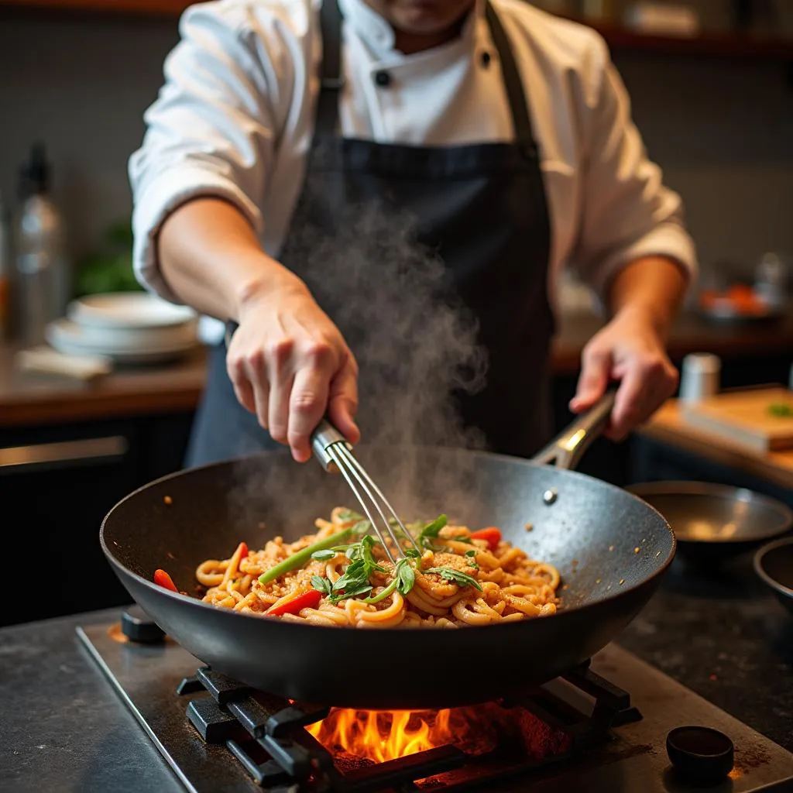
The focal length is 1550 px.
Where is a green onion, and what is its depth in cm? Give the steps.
Pixel: (302, 557)
Edge pixels: (259, 581), (351, 529)
Apparent span = √((351 − 259)² + (581 − 529)²) = 106 px
Actual span ≈ 7.5 cm
Distance = focal length × actual span / apparent span = 1550 × 7.5 / 106 = 109.7 cm
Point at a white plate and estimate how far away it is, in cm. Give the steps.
Pixel: (111, 345)
Edge pixels: (46, 336), (191, 349)
Apparent span = √((191 − 46)² + (349 − 336)²) = 146 px
Actual span ≈ 18.1 cm
Distance = focal length × actual span / apparent span = 1550 × 18.1 / 146 = 192.2 cm
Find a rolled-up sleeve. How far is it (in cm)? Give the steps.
Pixel: (624, 192)
Edge pixels: (600, 42), (605, 301)
Apparent span = √((605 − 600)² + (301 − 42)²) = 259 px
Actual span ≈ 26.1 cm
Distance = focal length × actual span / apparent span = 1550 × 26.1 / 259 = 156.2 cm
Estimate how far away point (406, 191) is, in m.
1.469
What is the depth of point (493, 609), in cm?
105.6
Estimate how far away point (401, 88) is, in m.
1.457
